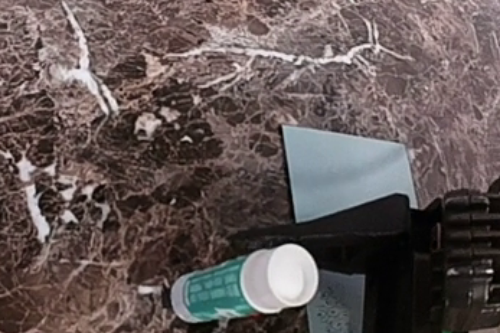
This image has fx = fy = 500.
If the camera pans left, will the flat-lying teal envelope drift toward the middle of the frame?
no
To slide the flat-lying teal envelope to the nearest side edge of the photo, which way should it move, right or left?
right
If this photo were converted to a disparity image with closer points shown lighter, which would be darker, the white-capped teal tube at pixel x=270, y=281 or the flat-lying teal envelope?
the flat-lying teal envelope
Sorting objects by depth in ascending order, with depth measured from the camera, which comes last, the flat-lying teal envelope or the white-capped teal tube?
the flat-lying teal envelope
